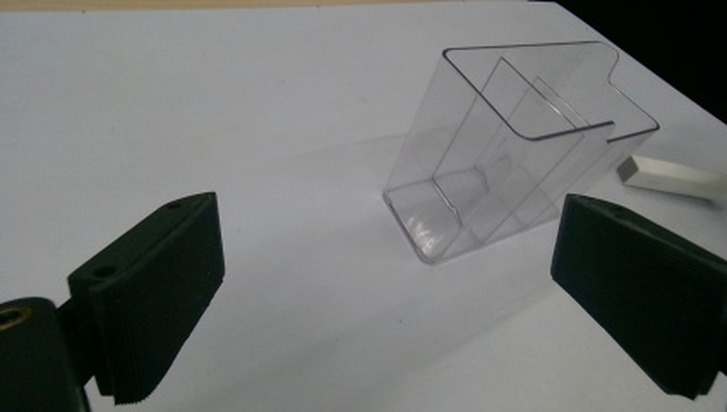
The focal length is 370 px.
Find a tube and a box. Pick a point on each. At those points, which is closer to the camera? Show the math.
Tube: pixel (672, 177), depth ≈ 30.9 cm
Box: pixel (506, 155), depth ≈ 14.9 cm
Compare the depths: 14.9 < 30.9
Closer: box
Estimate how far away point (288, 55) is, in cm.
30.9
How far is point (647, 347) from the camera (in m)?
0.07
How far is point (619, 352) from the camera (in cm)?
21.5
